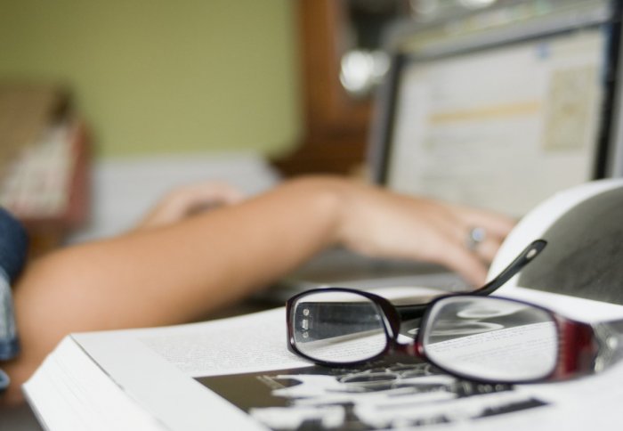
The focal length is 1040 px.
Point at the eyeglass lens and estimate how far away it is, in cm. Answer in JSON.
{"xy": [490, 339], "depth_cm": 37.9}
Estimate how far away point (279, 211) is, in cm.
55.2
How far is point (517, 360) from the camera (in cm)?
35.1
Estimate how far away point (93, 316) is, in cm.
47.5
